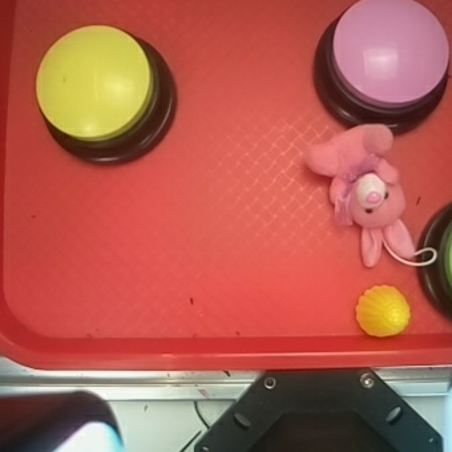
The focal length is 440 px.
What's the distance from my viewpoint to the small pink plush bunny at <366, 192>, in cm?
28.3 cm.
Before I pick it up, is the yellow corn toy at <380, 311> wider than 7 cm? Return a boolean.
False
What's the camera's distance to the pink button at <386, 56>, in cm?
28.8 cm.
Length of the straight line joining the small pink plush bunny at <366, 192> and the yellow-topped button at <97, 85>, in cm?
19.0 cm.
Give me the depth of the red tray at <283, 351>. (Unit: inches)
11.7 in.
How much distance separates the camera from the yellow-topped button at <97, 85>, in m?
0.284 m.
